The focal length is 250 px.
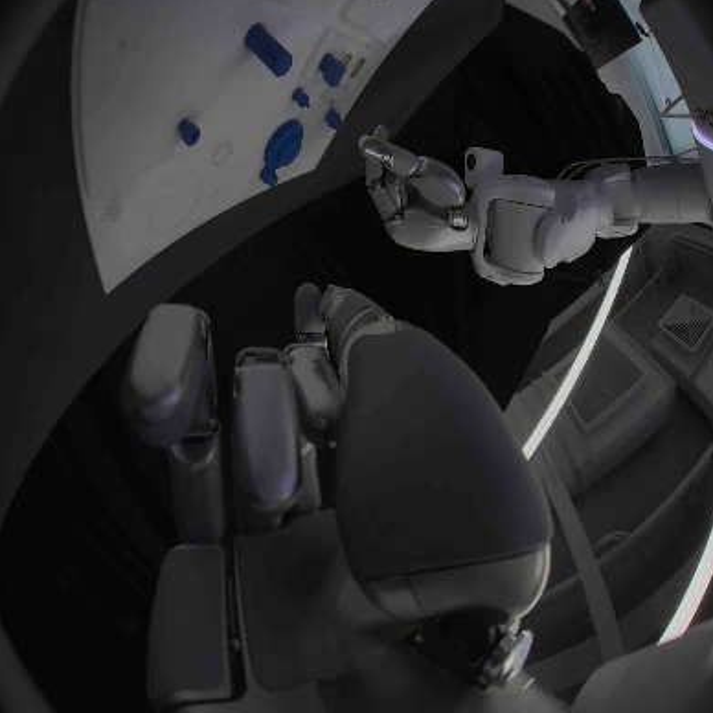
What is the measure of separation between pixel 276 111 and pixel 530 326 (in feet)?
4.498

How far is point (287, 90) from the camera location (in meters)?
0.193

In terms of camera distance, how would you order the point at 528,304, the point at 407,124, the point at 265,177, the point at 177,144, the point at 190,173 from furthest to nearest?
1. the point at 528,304
2. the point at 407,124
3. the point at 265,177
4. the point at 190,173
5. the point at 177,144

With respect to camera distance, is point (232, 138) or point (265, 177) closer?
point (232, 138)

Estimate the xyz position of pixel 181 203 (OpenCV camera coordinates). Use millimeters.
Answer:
(-175, -123, 193)

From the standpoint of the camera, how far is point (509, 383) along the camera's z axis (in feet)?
4.011

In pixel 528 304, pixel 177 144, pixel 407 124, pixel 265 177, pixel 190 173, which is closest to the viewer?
pixel 177 144

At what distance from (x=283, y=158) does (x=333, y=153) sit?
0.719ft

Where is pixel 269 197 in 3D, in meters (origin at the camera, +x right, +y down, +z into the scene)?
(-0.147, -0.214, 0.370)

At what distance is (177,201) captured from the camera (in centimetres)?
18.7

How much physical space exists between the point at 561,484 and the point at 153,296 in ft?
7.474

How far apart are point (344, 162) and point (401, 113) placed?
19.8 cm

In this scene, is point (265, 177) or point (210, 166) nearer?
point (210, 166)

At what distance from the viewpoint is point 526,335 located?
44.96 inches

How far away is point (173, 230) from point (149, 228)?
0.039 meters

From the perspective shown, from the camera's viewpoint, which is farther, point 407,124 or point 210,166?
point 407,124

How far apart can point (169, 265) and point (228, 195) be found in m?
0.104

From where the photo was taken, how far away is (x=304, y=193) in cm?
50.5

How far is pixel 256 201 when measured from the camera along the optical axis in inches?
13.46

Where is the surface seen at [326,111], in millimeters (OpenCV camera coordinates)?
(-43, -276, 282)

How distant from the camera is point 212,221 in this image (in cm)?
27.7

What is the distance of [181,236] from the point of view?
0.758 ft

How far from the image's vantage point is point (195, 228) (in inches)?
10.03
